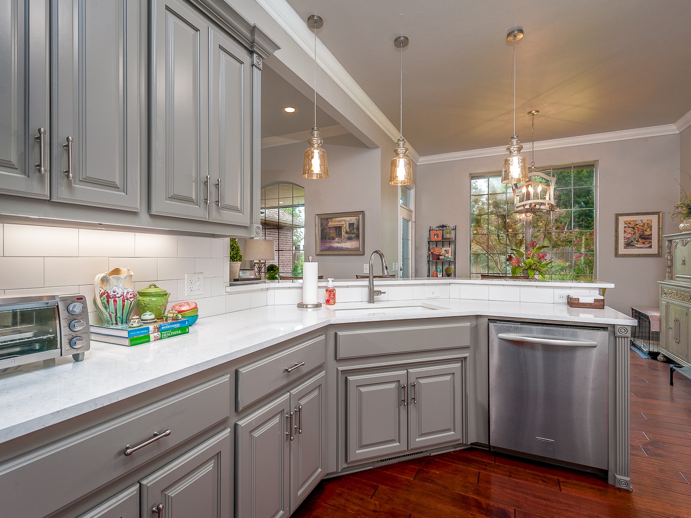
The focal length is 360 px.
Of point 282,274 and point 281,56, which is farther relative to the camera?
point 282,274

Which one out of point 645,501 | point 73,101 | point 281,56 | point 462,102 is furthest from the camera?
point 462,102

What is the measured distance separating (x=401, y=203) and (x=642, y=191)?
3.27m

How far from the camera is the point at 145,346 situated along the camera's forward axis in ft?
4.22

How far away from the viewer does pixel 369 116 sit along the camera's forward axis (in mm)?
4145

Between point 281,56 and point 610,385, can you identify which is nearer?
point 610,385

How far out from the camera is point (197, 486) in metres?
1.09

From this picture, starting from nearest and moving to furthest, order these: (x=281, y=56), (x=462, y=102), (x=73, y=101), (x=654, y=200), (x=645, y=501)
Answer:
1. (x=73, y=101)
2. (x=645, y=501)
3. (x=281, y=56)
4. (x=462, y=102)
5. (x=654, y=200)

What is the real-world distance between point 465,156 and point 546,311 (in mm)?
4282

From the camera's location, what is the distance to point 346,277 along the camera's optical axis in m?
4.91

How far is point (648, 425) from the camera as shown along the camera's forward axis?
101 inches

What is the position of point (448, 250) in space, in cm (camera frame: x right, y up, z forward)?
(172, 14, 597)

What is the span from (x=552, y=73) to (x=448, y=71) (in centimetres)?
98

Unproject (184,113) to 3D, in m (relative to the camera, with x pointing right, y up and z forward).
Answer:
(-0.66, 0.60, 1.48)

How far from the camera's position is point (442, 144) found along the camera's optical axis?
5512 millimetres

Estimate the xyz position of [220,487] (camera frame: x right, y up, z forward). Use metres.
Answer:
(-0.41, -0.75, 1.17)

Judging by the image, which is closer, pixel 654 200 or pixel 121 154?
pixel 121 154

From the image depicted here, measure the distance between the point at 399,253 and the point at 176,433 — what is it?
14.9ft

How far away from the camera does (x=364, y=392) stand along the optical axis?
6.38 feet

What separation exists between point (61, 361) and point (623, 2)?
375 centimetres

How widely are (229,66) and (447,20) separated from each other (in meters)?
1.83

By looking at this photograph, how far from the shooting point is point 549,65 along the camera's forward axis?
128 inches

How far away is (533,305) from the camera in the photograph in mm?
2434
